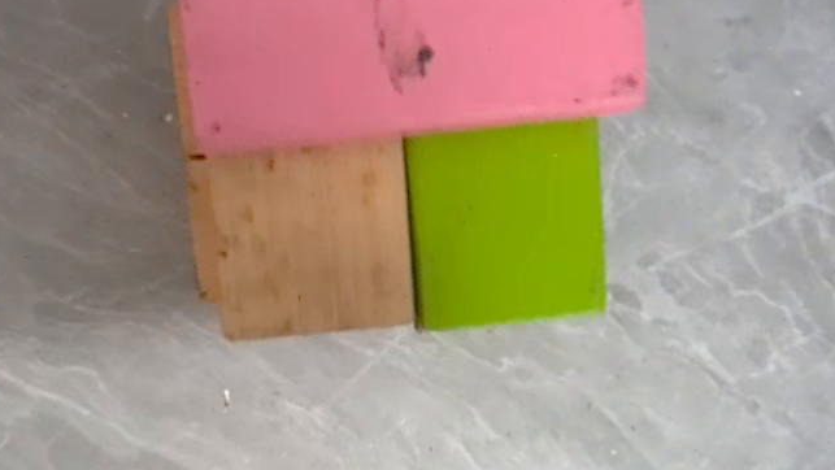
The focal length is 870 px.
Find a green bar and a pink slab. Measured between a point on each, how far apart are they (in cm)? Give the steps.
Green bar: pixel (504, 191), depth ≈ 13.2 cm
Pink slab: pixel (435, 7), depth ≈ 11.3 cm
Offset in the image plane ≈ 2.3 cm
Depth offset = 13.2 − 11.3 = 1.9 cm
Straight-line distance = √(offset in the image plane² + depth offset²) = √(2.3² + 1.9²) = 3.0 cm
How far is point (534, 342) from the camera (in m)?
0.180
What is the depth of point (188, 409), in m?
0.177
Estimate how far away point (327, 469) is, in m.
0.180
